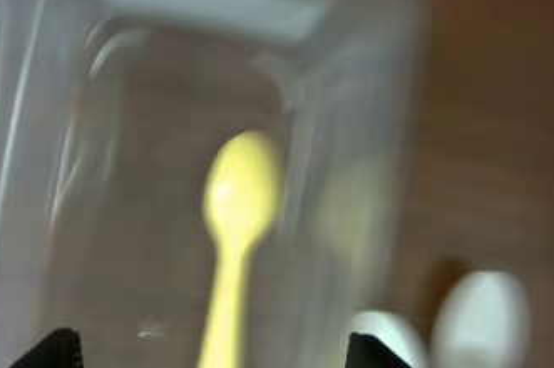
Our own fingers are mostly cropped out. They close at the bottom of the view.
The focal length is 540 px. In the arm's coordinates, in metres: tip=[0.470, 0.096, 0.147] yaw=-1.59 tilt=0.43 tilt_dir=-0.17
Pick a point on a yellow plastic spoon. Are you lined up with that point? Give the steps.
Yellow plastic spoon: at (241, 196)
Where the gripper would land: (191, 228)
Offset right in the image ~ 0.023 m
Offset up in the image ~ 0.016 m
Image right, in the arm's axes = (cos(yaw), sin(yaw)) = (cos(-1.59), sin(-1.59)) = (-0.019, -1.000)
Image up, in the arm's axes = (-sin(yaw), cos(yaw)) = (1.000, -0.019)
Move = offset right * image right + offset up * image up = 0.023 * (-0.019, -1.000) + 0.016 * (1.000, -0.019) = (0.016, -0.023) m
Target = tip + move = (0.470, 0.096) + (0.016, -0.023) = (0.486, 0.073) m
Length of the move = sqrt(0.016**2 + (-0.023)**2) = 0.028 m
Lined up (within 0.02 m)? 0.028 >= 0.02, so no
